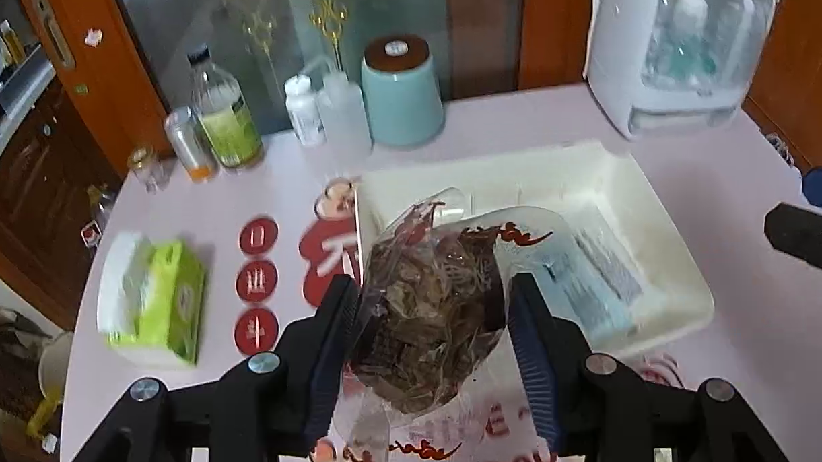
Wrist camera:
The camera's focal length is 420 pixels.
The longest visible dimension of the teal jar at 404,106 is 15.7 cm.
For the teal jar at 404,106, the width is 10.0 cm.
